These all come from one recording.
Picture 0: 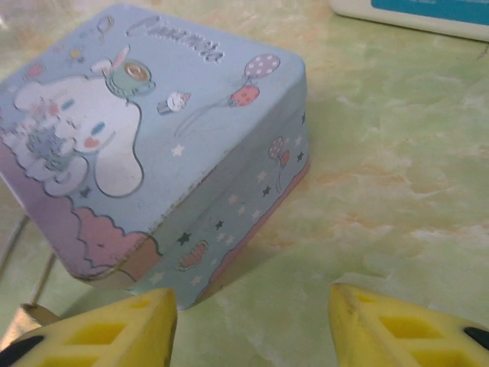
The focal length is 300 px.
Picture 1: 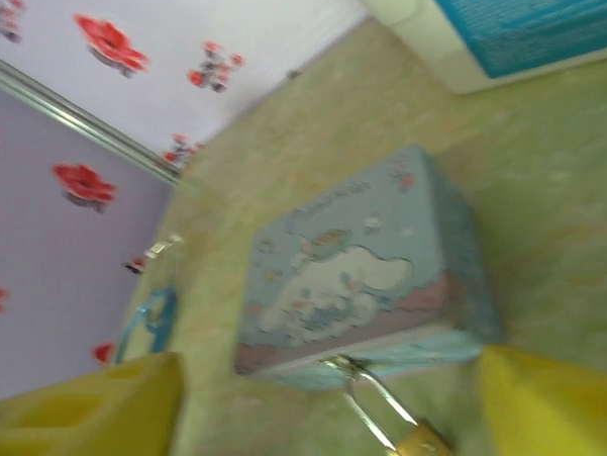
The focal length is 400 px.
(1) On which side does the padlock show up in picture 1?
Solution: Right.
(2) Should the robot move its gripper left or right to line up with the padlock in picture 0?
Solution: Left.
